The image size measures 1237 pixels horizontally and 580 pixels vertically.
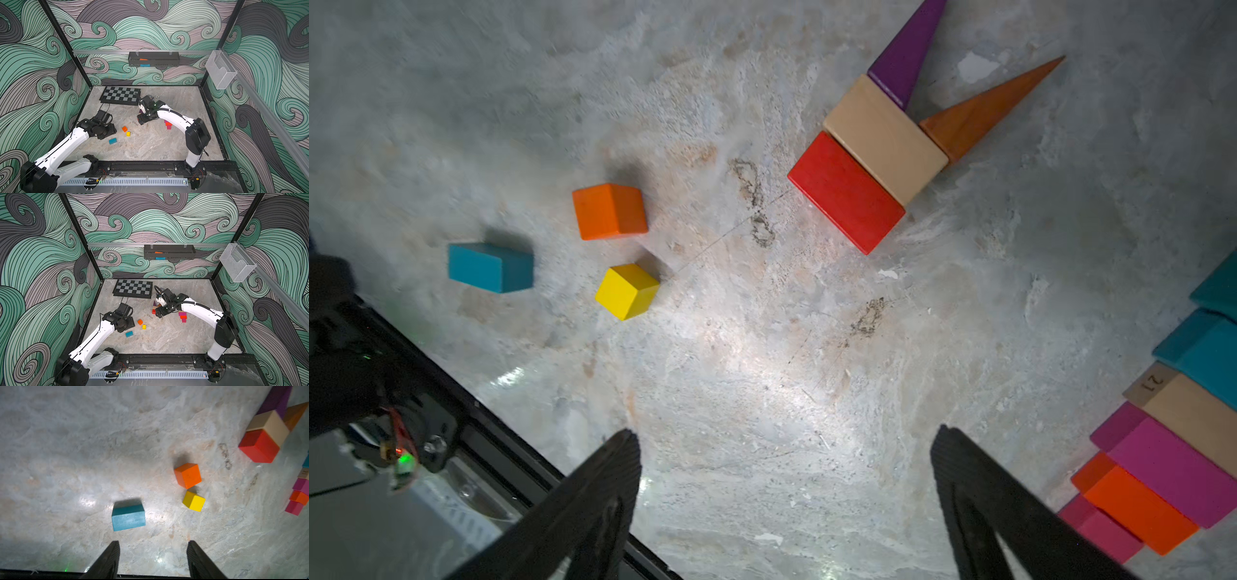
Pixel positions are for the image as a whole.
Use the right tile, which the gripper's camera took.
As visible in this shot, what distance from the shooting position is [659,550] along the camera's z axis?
0.826 ft

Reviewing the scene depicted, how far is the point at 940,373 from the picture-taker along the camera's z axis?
0.647 ft

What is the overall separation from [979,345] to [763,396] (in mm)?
136

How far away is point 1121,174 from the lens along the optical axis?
16.9 centimetres

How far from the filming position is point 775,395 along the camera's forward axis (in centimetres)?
21.8

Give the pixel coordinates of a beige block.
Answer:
(885,135)

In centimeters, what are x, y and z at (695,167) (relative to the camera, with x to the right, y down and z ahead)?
(-5.5, -7.2, 21.1)

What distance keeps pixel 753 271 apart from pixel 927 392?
0.420ft

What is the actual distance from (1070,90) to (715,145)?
19.5 centimetres

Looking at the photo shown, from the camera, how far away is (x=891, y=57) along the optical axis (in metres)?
0.16

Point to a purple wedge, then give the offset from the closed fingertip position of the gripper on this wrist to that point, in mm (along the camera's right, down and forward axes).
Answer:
[904, 54], offset (60, -156, 65)

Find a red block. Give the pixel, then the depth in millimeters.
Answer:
(846, 193), 167 millimeters

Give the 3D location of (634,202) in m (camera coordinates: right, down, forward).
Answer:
(-0.096, -0.051, 0.213)

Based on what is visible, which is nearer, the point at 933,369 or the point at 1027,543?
the point at 1027,543

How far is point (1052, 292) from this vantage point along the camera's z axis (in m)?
0.18

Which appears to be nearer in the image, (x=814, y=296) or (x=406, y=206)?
(x=814, y=296)

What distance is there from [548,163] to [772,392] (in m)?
0.22

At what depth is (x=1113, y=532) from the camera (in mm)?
182

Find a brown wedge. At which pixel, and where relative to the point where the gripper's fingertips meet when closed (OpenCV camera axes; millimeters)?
(982, 112), offset (95, -127, 59)

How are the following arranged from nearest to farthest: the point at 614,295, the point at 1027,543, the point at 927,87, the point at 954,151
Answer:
the point at 1027,543 < the point at 954,151 < the point at 927,87 < the point at 614,295

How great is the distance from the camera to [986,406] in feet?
0.64
